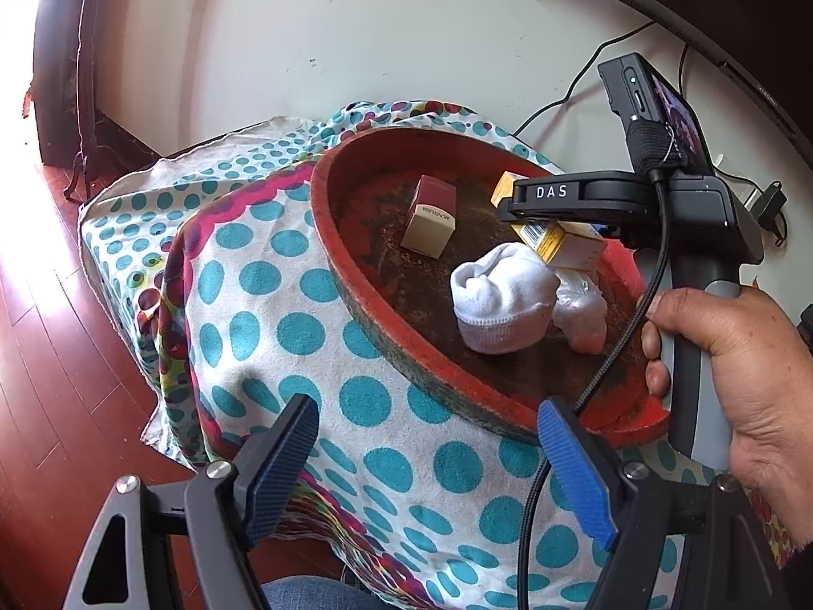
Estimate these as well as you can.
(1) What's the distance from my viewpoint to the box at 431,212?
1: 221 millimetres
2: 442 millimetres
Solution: 1
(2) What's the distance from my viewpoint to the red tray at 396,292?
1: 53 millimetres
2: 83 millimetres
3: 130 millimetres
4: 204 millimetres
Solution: 4
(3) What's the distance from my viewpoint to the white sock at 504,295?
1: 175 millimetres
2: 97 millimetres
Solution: 1
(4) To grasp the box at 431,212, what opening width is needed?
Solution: 31 millimetres.
